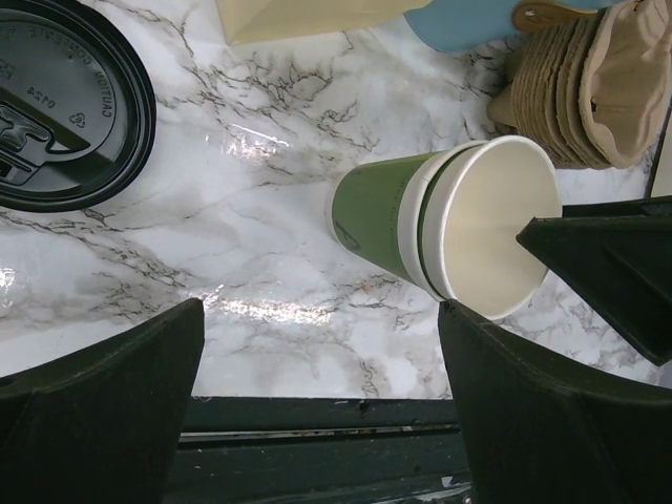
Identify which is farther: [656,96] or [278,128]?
[656,96]

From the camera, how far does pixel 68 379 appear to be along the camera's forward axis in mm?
78

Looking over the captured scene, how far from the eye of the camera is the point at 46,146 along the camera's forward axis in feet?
0.604

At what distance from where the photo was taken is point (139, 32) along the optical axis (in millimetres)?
213

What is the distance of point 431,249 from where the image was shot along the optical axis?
0.593 feet

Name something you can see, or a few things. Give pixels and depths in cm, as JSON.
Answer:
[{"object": "cup", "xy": [380, 214], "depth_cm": 21.7}]

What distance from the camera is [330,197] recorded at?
0.290 meters

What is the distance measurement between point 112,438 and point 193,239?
170 mm

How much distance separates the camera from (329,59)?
270 mm

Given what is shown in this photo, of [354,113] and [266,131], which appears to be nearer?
[266,131]

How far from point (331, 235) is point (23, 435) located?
0.239 metres

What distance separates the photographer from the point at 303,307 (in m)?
0.295

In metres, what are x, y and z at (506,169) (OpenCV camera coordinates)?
(0.087, -0.045, 0.213)

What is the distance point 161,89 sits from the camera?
22.3 cm

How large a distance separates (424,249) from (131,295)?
167 mm

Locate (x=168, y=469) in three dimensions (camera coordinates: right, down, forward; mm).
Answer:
(-50, 62, 119)

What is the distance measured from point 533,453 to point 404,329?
0.901ft
